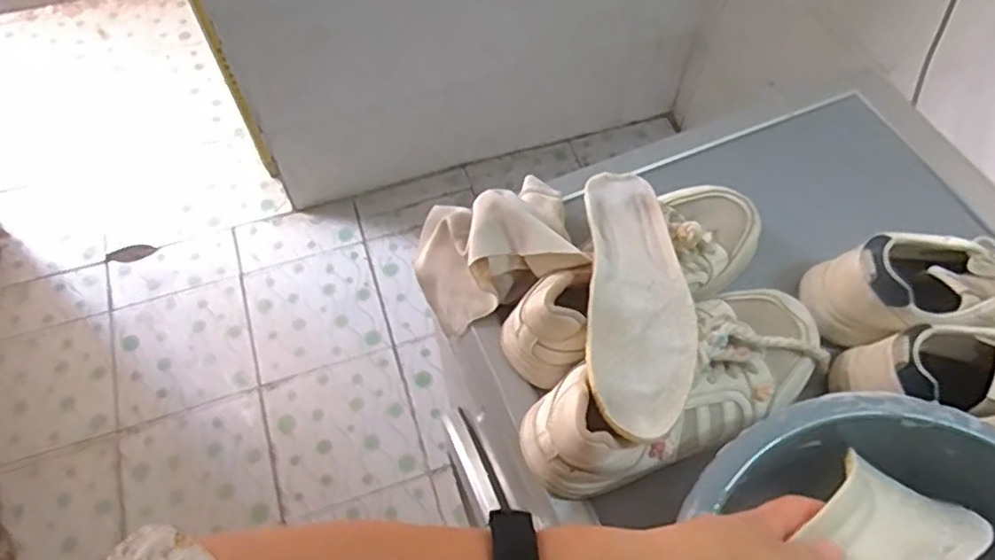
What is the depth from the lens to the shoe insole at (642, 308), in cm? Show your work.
Edges: (635, 175), (639, 444)
Actual size across the line of sight ≈ 20.7 cm
Apparent size = √((639 - 635)² + (444 - 175)²) = 269 px
Focal length ≈ 640 px
Distance = focal length · actual size / apparent size = 640 · 20.7 / 269 = 49.2 cm
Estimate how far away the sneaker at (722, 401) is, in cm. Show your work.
Edges: (529, 468), (813, 318)
Actual size across the line of sight ≈ 24.1 cm
Apparent size = √((813 - 529)² + (468 - 318)²) = 321 px
Distance = focal length · actual size / apparent size = 640 · 24.1 / 321 = 48.0 cm
